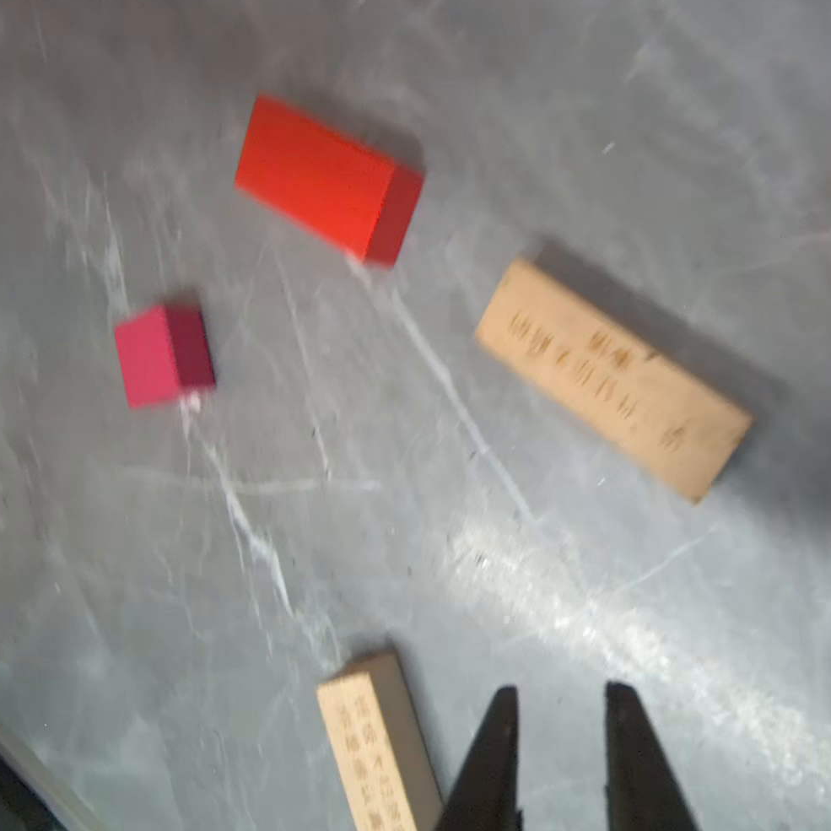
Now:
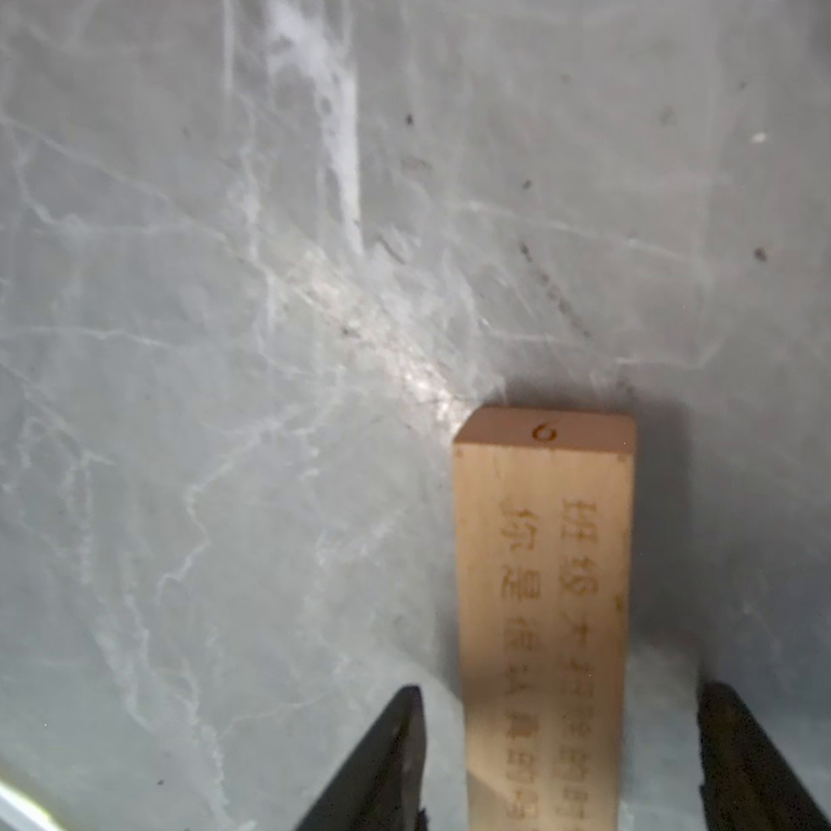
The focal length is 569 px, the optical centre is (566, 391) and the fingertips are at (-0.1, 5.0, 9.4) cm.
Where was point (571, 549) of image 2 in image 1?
[363, 721]
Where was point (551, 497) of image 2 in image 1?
[349, 699]
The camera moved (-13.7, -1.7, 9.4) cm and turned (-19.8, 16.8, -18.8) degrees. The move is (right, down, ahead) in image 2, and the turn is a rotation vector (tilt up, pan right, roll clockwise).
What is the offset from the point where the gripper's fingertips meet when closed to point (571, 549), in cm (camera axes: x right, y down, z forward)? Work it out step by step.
Same point in image 1: (363, 721)
Lens distortion: small
Corrected for the turn = (363, 721) rotated by (19.8, -16.8, 18.8) degrees = (111, 420)
Parallax in x = 111 - 571 = -460 px
Pixels from centre = 111 - 566 = -455 px
Depth = (focal length * move right - pixels from centre * move ahead) / parallax = (569 * (-13.7) - (-455) * 9.4) / (-460) = (-7795.3 - (-4277)) / (-460) = -3518.3 / (-460) = 7.6 cm
Right of the camera = (x - centre x) * depth / focal length = (571 - 566) * 7.6 / 569 = 0.1 cm
Down from the camera = (y - centre y) * depth / focal length = (549 - 391) * 7.6 / 569 = 2.1 cm
From the fingertips = (right, down, depth) - fingertips = (0.1, 2.1, 7.6) - (-0.1, 5.0, 9.4) = (0.2, -2.9, -1.8) cm
If I closed now, would that point be between the fingertips? no
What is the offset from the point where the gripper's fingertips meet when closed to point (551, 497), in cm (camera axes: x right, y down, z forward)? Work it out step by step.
Same point in image 1: (349, 699)
Lens distortion: small
Corrected for the turn = (349, 699) rotated by (19.8, -16.8, 18.8) degrees = (96, 395)
Parallax in x = 96 - 551 = -455 px
Pixels from centre = 96 - 566 = -470 px
Depth = (focal length * move right - pixels from centre * move ahead) / parallax = (569 * (-13.7) - (-470) * 9.4) / (-455) = (-7795.3 - (-4418)) / (-455) = -3377.3 / (-455) = 7.4 cm
Right of the camera = (x - centre x) * depth / focal length = (551 - 566) * 7.4 / 569 = -0.2 cm
Down from the camera = (y - centre y) * depth / focal length = (497 - 391) * 7.4 / 569 = 1.4 cm
From the fingertips = (right, down, depth) - fingertips = (-0.2, 1.4, 7.4) - (-0.1, 5.0, 9.4) = (-0.1, -3.6, -2.0) cm
If I closed now, would that point be between the fingertips? no
